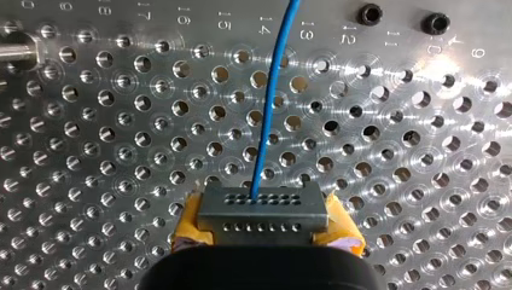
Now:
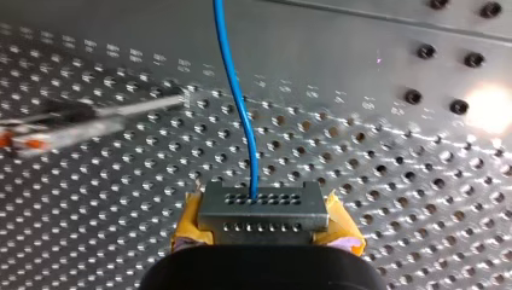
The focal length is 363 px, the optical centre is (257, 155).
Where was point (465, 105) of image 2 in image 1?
[444, 19]
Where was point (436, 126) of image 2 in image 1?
[404, 56]
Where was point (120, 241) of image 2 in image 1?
out of view
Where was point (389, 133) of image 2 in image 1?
[338, 74]
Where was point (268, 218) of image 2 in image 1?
moved
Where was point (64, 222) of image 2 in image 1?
out of view
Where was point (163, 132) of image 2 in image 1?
[18, 104]
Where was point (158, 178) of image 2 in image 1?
[25, 172]
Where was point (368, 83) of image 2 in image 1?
[304, 0]
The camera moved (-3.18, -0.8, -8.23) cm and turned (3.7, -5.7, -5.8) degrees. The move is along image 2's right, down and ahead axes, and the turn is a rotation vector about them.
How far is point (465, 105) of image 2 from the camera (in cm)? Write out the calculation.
Same point in image 1: (444, 19)
Lens distortion: small
Corrected for the turn = (444, 19) rotated by (-3.7, 5.7, 5.8) degrees = (500, 60)
Disparity in y = 60 − 105 = -45 px
Pixels from centre = 60 − 155 = -95 px
Depth = (focal length × move down − pixels from centre × move ahead) / disparity = (363 × (-0.8) − (-95) × (-8.23)) / (-45) = (-290.4 − 781.85) / (-45) = -1072.25 / (-45) = 23.8 cm
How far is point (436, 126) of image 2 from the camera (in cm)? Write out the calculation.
Same point in image 1: (404, 56)
Lens distortion: small
Corrected for the turn = (404, 56) rotated by (-3.7, 5.7, 5.8) degrees = (454, 94)
Disparity in y = 94 − 126 = -32 px
Pixels from centre = 94 − 155 = -61 px
Depth = (focal length × move down − pixels from centre × move ahead) / disparity = (363 × (-0.8) − (-61) × (-8.23)) / (-32) = (-290.4 − 502.03) / (-32) = -792.43 / (-32) = 24.8 cm
